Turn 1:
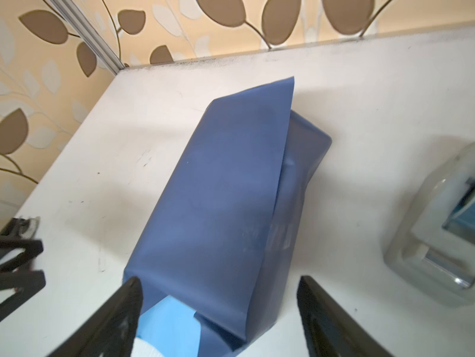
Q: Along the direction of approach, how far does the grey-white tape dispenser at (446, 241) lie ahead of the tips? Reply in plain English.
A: Projected onto the approach axis, the distance from the fingertips to the grey-white tape dispenser at (446, 241) comes to 53 millimeters.
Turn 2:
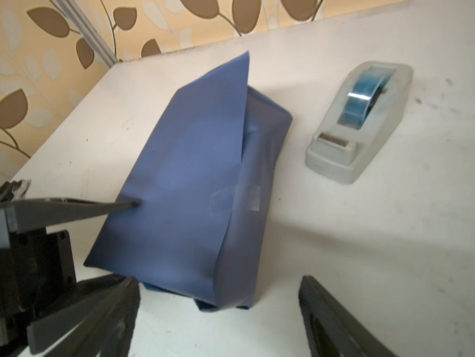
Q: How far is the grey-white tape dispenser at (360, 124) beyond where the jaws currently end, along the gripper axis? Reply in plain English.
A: For the fingertips to be even with the grey-white tape dispenser at (360, 124), the arm must advance 129 millimeters.
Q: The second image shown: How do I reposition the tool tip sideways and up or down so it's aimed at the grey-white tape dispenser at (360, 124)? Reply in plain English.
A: The alignment correction needed for the grey-white tape dispenser at (360, 124) in the tool frame is 136 millimeters to the right and 43 millimeters up.
